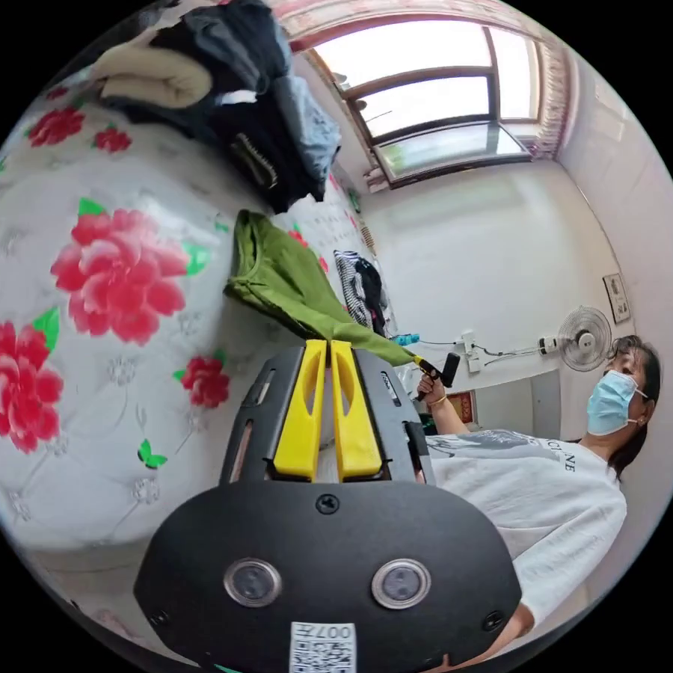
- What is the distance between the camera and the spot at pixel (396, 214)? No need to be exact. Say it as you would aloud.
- One hundred seventy-one centimetres
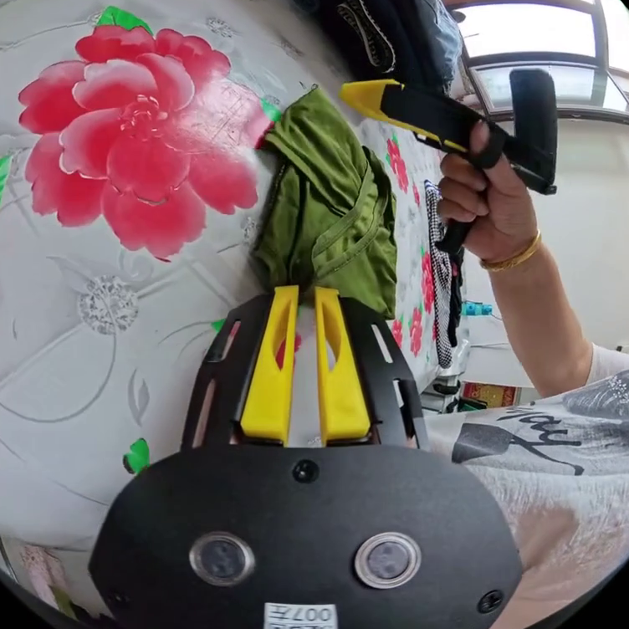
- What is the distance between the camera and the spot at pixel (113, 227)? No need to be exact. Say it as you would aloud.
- Ten centimetres
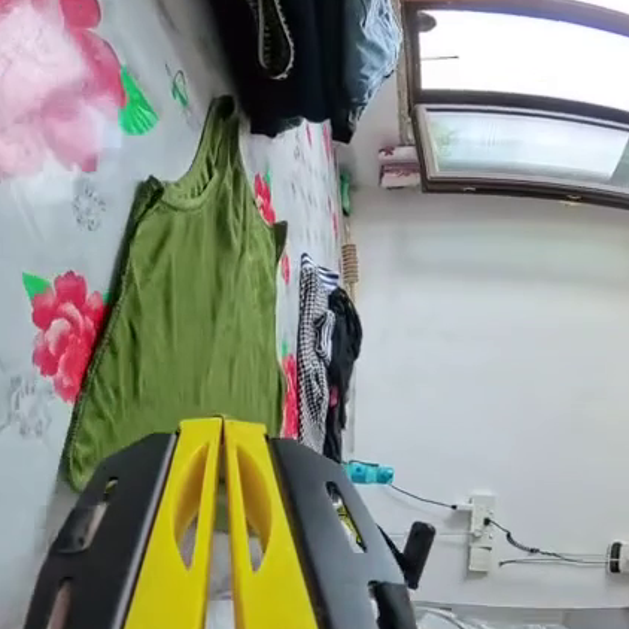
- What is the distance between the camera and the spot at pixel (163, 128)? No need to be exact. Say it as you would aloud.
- Thirty-six centimetres
